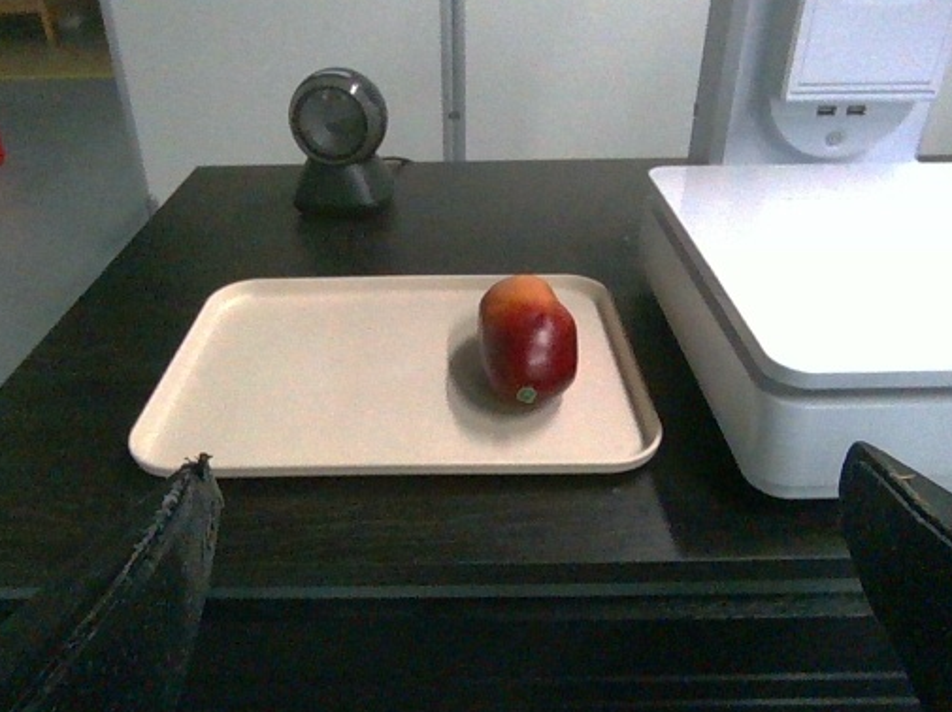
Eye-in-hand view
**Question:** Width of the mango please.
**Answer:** Somewhere near 5.9 cm.

